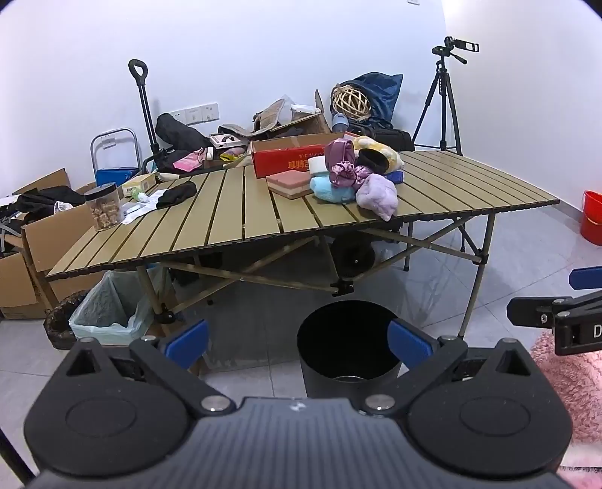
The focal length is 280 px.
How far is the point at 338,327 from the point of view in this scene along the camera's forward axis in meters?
0.624

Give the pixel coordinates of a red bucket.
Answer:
(592, 218)

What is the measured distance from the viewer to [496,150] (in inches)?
67.96

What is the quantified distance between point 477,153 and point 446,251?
2.025m

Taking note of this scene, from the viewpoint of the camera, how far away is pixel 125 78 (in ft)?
3.450

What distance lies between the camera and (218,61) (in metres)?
1.136

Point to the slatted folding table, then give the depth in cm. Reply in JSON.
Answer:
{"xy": [233, 225], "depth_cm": 46.3}

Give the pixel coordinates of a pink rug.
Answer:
[572,383]

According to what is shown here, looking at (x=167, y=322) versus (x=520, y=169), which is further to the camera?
(x=520, y=169)

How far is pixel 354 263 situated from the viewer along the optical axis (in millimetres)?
1096

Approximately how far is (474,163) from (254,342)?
0.936m

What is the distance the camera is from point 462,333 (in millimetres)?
749

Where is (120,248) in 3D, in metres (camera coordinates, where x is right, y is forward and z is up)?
(-0.324, 0.435, 0.006)

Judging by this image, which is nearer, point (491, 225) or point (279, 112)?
point (491, 225)

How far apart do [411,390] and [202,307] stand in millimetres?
1082

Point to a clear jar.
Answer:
[101,207]

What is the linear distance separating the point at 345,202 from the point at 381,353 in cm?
36.2

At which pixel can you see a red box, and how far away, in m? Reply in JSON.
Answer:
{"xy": [285, 156], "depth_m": 0.693}

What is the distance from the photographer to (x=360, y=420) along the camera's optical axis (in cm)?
5.4

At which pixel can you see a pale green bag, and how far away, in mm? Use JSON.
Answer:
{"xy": [109, 312], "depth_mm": 630}

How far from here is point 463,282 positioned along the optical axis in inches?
40.09

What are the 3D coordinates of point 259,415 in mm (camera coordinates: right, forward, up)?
(-9, 55, -37)

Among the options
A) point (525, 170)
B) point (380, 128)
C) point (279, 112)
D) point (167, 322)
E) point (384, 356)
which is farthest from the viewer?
point (525, 170)
